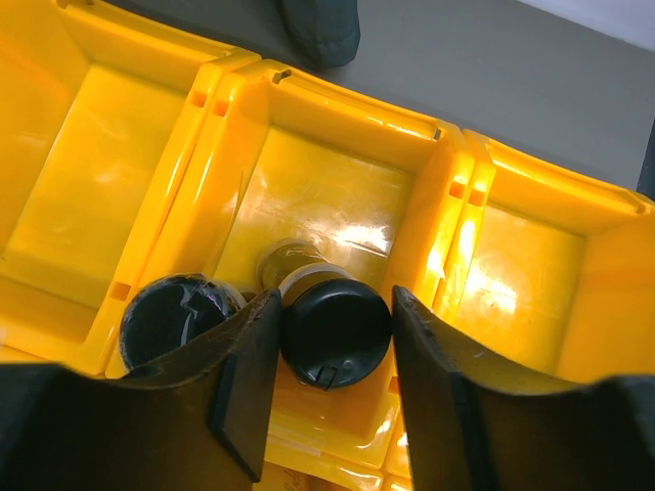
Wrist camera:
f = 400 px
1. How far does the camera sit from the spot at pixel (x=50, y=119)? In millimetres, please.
Looks like 234 mm.
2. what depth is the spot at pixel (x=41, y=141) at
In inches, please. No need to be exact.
It's roughly 9 in from the lens.
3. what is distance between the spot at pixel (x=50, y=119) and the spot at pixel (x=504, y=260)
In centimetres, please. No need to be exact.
29 cm or so.
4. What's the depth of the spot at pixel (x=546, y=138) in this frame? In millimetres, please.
About 271 mm.
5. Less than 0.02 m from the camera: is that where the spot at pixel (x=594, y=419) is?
nope
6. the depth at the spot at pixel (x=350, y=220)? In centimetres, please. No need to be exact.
Close to 25 cm.
